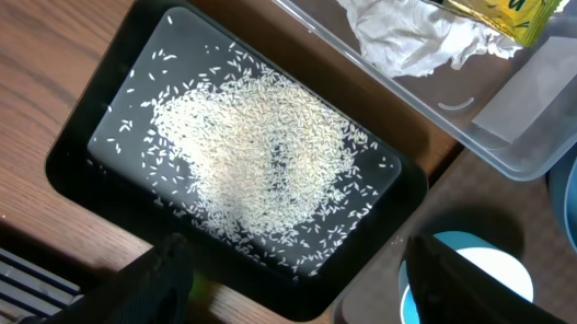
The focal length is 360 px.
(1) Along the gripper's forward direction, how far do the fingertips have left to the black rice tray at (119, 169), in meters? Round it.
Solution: 0.20 m
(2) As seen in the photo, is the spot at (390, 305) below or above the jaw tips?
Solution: below
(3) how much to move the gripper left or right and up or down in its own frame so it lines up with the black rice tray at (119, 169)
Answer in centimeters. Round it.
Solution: left: 16 cm, down: 10 cm
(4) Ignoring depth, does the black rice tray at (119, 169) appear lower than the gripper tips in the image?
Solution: no
